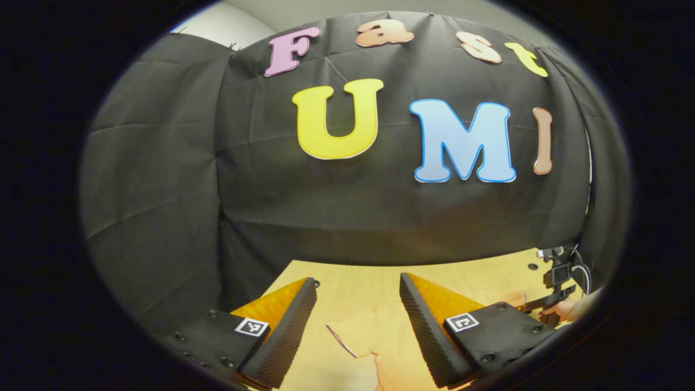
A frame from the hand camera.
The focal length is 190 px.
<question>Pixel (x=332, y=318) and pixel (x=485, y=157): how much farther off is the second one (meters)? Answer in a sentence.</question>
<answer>It's 0.134 meters deeper.</answer>
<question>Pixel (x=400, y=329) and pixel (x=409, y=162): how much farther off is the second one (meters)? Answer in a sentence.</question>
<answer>It's 0.289 meters deeper.</answer>
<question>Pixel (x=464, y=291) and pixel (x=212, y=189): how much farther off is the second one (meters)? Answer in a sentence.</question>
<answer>It's 0.400 meters deeper.</answer>
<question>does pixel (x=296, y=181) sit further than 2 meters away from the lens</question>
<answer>No</answer>
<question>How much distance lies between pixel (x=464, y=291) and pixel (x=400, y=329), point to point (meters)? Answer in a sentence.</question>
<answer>My estimate is 0.260 meters.</answer>
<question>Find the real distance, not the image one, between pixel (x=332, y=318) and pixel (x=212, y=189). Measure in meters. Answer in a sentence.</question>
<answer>It's about 0.935 meters.</answer>
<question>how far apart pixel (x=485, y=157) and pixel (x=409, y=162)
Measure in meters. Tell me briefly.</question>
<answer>Around 0.321 meters, point to point.</answer>
